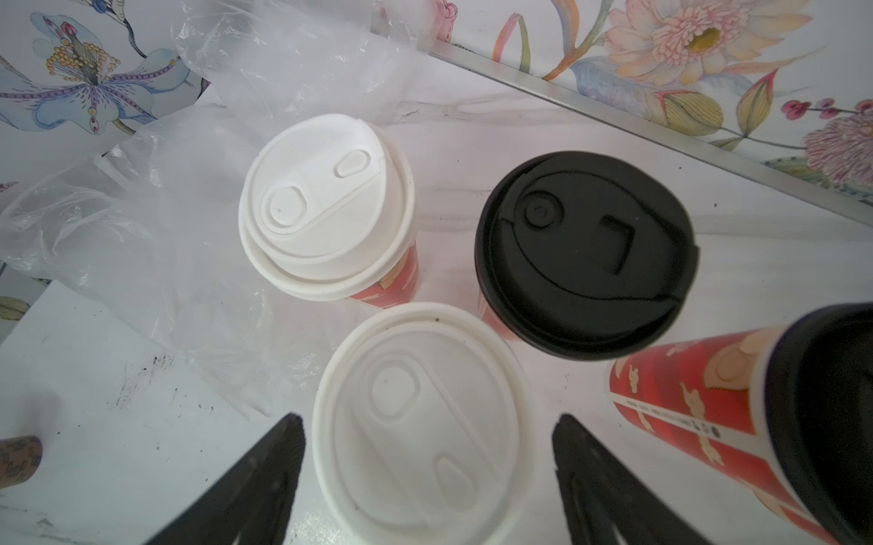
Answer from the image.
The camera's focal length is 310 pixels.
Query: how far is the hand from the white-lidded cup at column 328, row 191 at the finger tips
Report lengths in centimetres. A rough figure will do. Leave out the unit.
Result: 10
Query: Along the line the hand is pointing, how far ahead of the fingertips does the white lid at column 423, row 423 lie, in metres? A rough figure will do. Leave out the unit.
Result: 0.01
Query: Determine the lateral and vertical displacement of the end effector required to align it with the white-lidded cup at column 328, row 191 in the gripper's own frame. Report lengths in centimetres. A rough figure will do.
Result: 5 to the left, 5 up
